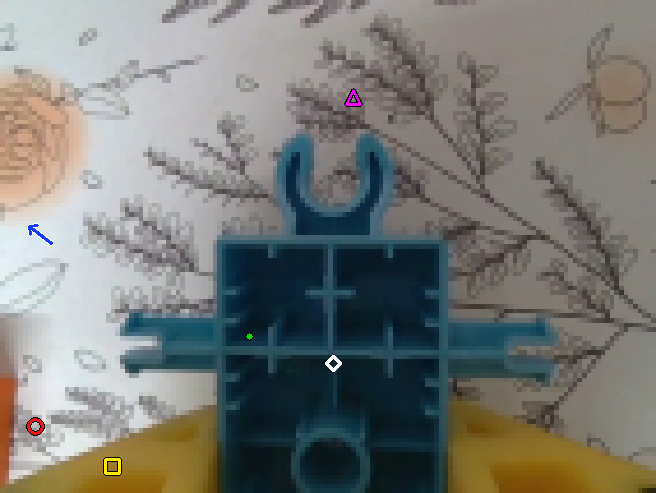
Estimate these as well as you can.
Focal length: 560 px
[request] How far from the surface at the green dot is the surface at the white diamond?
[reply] 12 mm.
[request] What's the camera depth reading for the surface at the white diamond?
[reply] 79 mm.
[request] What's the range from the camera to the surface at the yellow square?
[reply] 72 mm.
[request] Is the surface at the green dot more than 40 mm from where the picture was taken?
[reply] Yes.
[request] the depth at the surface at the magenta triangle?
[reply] 105 mm.
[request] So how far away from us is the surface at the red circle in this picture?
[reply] 117 mm.
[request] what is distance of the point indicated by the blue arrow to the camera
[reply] 116 mm.
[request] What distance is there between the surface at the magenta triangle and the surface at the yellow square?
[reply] 73 mm.
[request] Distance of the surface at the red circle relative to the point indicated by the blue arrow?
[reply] 42 mm.
